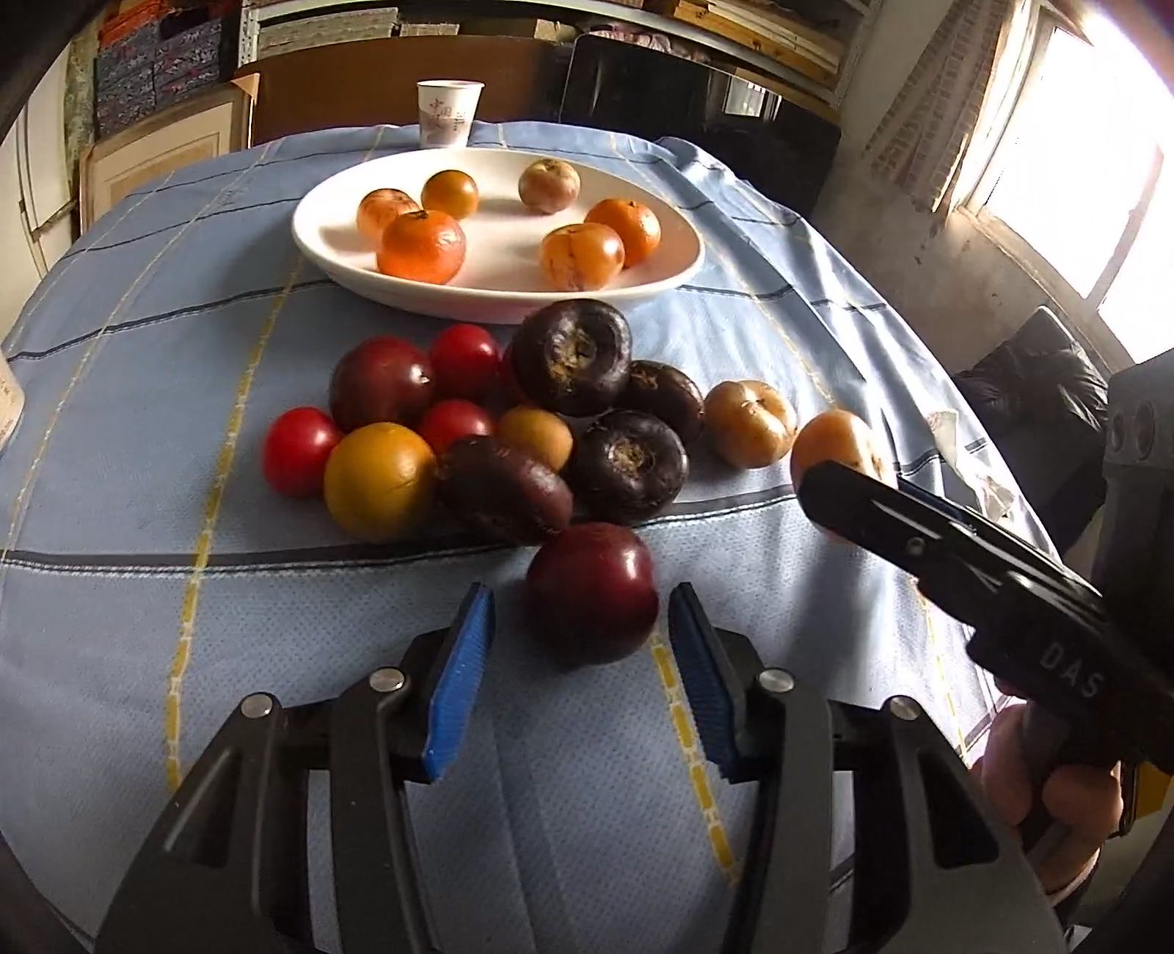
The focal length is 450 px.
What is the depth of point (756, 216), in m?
0.42
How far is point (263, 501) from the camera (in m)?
0.13
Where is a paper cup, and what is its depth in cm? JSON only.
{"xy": [450, 112], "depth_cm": 33.9}
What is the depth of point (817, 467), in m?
0.11
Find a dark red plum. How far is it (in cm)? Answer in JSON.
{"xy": [591, 602], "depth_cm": 11.0}
